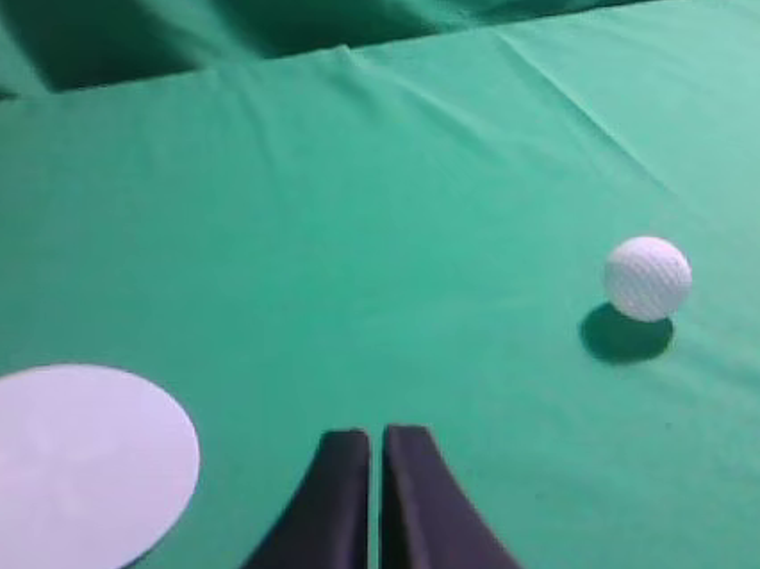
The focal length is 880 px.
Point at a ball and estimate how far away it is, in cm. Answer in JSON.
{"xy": [646, 268], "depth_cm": 40.6}
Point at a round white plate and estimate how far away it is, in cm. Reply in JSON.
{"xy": [56, 471], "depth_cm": 36.1}
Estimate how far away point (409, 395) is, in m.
0.397
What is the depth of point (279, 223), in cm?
51.6
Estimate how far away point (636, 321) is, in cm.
42.9
